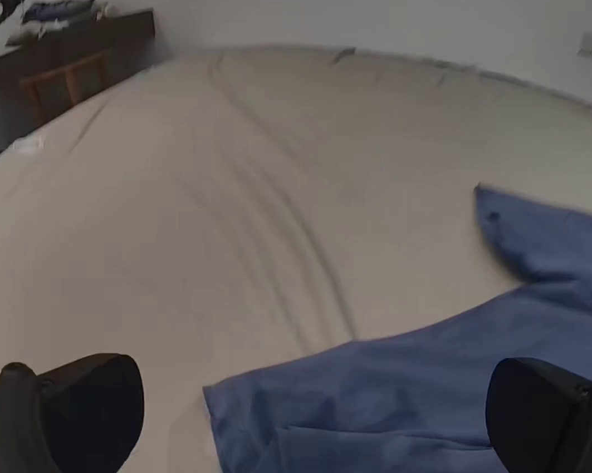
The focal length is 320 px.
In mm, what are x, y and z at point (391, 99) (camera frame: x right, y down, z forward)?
(219, -314, 659)

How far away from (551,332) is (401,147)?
0.358 meters

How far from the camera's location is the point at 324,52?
1.053m

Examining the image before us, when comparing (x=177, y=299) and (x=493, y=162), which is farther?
(x=493, y=162)

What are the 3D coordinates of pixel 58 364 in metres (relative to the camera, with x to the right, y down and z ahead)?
(-0.206, 0.115, 0.213)

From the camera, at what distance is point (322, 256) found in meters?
0.305

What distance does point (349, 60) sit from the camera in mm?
962

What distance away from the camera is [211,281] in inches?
11.20

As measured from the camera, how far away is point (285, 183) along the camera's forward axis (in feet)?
1.312

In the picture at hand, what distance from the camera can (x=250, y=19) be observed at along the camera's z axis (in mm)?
1119

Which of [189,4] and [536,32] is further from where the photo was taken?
[189,4]

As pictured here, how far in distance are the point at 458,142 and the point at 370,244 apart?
333mm

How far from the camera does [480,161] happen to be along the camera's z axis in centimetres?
44.8

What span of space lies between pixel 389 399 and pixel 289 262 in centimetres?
15.3

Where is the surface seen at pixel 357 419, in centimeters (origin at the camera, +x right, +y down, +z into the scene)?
(3.9, 12.4, 18.8)

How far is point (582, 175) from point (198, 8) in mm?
1521

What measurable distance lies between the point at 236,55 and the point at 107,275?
1.048 meters

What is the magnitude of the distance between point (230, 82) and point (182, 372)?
760 mm

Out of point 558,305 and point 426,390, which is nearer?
point 426,390

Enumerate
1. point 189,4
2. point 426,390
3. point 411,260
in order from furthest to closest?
1. point 189,4
2. point 411,260
3. point 426,390

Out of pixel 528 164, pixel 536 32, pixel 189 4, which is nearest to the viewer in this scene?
pixel 528 164

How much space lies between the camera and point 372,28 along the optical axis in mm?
1025

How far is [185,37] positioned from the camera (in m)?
1.242
